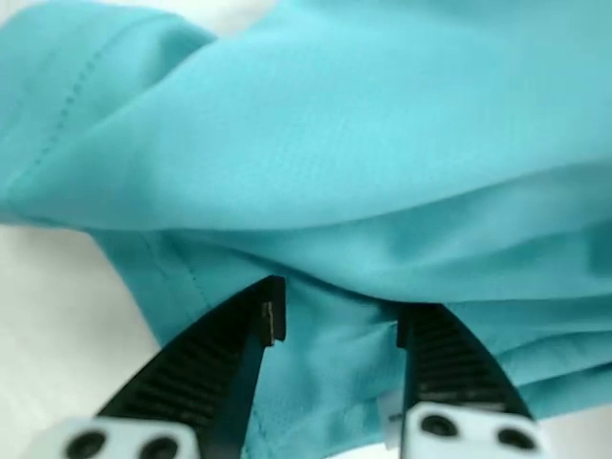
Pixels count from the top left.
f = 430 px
point (141, 169) depth (from camera)	8.8 cm
point (463, 426) camera range	7.3 cm
larger camera distance point (334, 394) or point (423, 353)	point (334, 394)
distance from point (141, 169) to point (464, 306)	9.8 cm
measured distance point (551, 325) to point (407, 226)	5.7 cm
